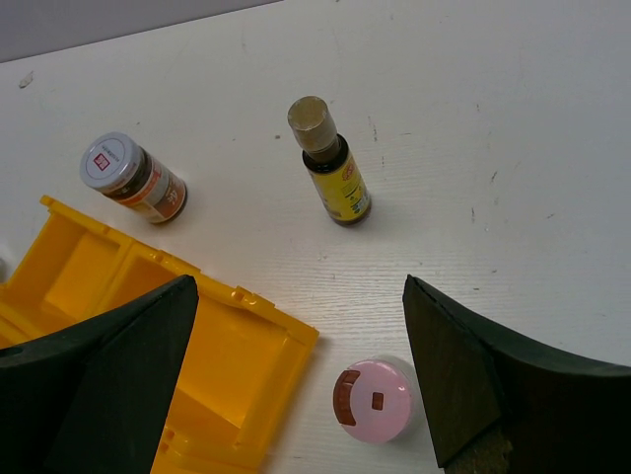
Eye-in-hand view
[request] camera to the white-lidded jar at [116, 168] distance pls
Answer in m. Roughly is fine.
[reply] Maybe 0.36 metres.
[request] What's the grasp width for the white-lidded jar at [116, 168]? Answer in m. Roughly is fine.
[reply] Around 0.06 metres, I'd say.
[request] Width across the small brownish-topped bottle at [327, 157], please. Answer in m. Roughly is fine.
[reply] My estimate is 0.03 metres.
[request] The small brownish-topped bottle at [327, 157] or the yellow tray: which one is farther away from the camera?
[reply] The yellow tray is further.
